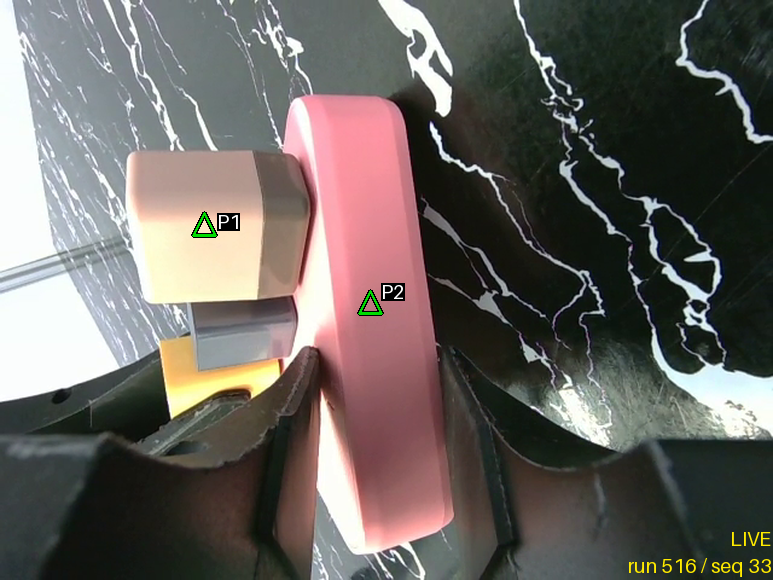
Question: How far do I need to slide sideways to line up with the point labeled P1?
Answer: 0.045m to the left

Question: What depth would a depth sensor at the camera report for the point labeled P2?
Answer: About 0.126m

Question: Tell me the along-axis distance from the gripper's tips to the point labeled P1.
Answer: About 0.009m

